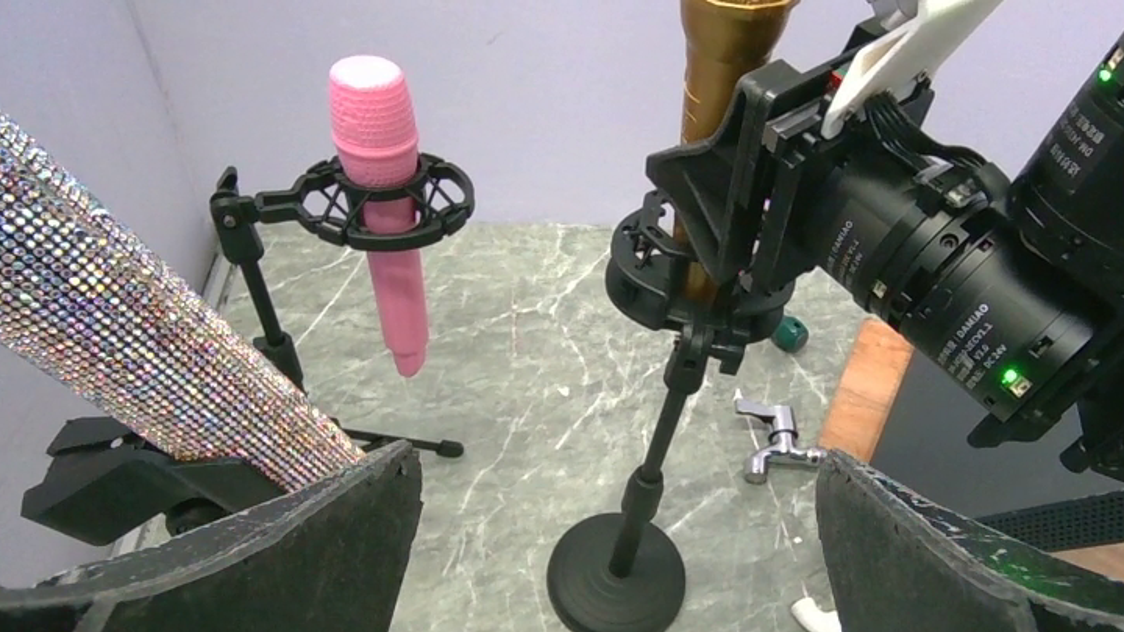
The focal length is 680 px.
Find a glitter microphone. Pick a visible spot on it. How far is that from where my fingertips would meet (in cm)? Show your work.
Where the fingertips would meet: pixel (618, 458), depth ≈ 14.9 cm
Glitter microphone: pixel (94, 311), depth ≈ 16.0 cm
Ahead = object depth - fingertip depth = 16.0 - 14.9 = 1.1 cm
Right of the fingertips ≈ -12.7 cm
Down from the fingertips ≈ -3.4 cm
Distance = √(ahead² + right² + down²) = √(1.1² + (-12.7)² + (-3.4)²) = 13.2 cm
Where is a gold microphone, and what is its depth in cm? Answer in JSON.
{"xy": [718, 53], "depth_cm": 26.9}
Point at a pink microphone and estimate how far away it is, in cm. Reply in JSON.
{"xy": [373, 128], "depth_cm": 35.2}
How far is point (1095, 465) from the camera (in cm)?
22.3
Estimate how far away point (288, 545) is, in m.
0.09
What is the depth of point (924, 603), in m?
0.09
